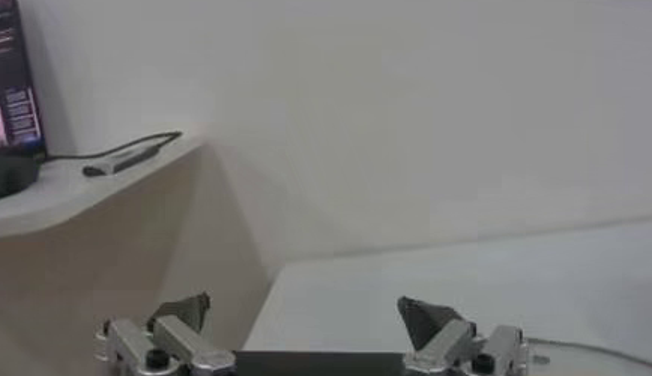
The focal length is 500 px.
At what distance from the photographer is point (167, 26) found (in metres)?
0.656

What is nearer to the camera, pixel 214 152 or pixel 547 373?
pixel 547 373

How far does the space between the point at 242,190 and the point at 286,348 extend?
0.267 meters

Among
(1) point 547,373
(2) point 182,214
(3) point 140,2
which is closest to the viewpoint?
(1) point 547,373

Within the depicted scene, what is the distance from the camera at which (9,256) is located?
2.538 ft

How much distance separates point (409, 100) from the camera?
64.4cm

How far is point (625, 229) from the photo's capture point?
621mm

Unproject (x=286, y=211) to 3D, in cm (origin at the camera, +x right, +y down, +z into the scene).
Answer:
(-5.8, 3.3, 70.2)

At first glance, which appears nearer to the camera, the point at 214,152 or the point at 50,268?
the point at 214,152

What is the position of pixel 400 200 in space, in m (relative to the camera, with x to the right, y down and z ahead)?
(0.098, 0.017, 0.677)

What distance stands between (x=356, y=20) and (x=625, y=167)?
0.378 meters

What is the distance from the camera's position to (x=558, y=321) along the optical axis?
1.543 ft

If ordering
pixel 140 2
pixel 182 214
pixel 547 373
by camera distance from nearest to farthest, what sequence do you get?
pixel 547 373, pixel 140 2, pixel 182 214

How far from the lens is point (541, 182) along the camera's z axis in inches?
25.53

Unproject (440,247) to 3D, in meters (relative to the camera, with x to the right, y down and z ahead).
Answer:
(0.150, 0.078, 0.670)

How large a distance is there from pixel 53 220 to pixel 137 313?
462 millimetres

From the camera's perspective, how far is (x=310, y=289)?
62.0 centimetres

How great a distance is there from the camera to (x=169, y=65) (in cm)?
66.9

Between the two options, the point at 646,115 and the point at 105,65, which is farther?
the point at 105,65

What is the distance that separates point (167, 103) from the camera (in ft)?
2.242

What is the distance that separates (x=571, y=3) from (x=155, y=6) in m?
0.521

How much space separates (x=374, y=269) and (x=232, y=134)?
267mm

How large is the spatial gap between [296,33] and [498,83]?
260 millimetres
